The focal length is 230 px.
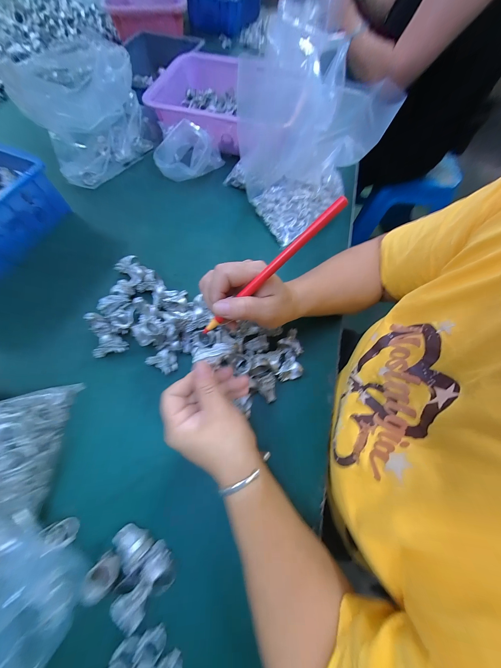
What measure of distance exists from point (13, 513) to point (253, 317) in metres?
0.305

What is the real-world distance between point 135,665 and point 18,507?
0.182m

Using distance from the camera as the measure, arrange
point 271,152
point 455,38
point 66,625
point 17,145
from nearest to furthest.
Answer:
1. point 66,625
2. point 271,152
3. point 455,38
4. point 17,145

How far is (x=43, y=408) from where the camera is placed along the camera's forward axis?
0.262 metres

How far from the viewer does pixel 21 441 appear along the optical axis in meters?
0.236

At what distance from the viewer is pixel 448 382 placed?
17.5 centimetres

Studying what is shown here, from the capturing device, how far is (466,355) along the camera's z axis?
166 millimetres

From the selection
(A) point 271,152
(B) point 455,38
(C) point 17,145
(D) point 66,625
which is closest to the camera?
(D) point 66,625

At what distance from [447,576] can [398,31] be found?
901 millimetres

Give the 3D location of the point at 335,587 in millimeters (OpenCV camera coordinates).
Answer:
(71, 211, 187)

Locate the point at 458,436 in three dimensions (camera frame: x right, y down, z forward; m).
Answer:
(0.129, 0.063, 0.140)

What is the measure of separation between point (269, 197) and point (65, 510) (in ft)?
1.747

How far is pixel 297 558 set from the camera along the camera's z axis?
0.190 meters

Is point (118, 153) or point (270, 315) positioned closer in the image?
point (270, 315)

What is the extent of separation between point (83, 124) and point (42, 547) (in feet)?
2.160

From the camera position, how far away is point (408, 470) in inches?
6.11

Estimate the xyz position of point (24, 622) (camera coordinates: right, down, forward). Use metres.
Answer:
(-0.198, 0.253, 0.197)

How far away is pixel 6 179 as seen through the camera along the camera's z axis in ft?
1.278

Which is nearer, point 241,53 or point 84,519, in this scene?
point 84,519

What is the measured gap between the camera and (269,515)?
207mm

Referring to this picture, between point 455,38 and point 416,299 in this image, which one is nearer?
point 416,299

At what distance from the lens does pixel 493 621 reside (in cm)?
9.4

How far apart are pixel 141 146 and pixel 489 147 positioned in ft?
5.253
